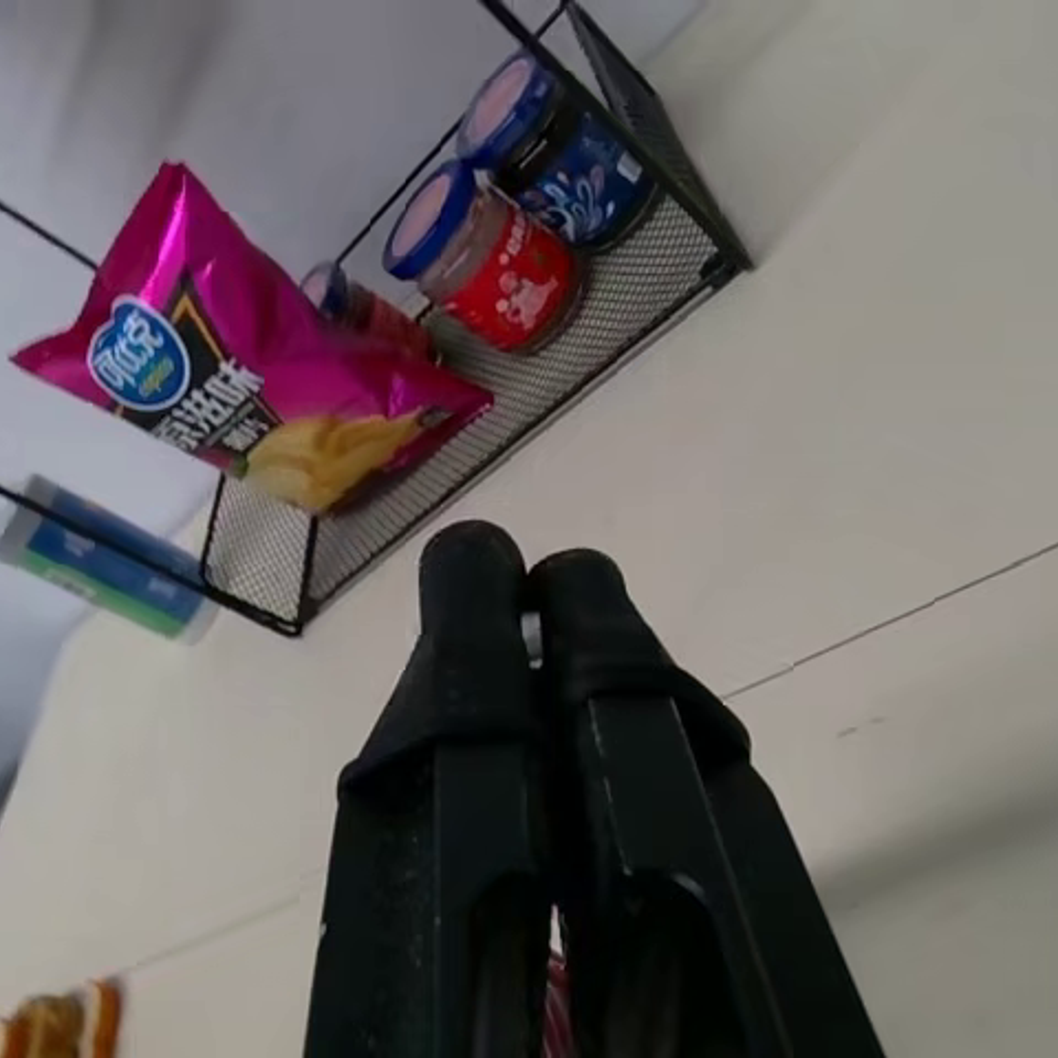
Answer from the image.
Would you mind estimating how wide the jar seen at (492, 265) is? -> I'd put it at 5.5 centimetres.
